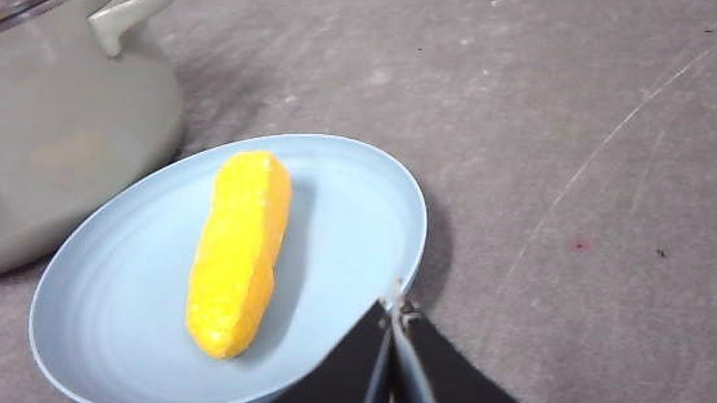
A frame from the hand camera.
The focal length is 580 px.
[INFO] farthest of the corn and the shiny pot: the shiny pot
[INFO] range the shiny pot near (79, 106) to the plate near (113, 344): 5 in
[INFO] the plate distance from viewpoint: 11 in
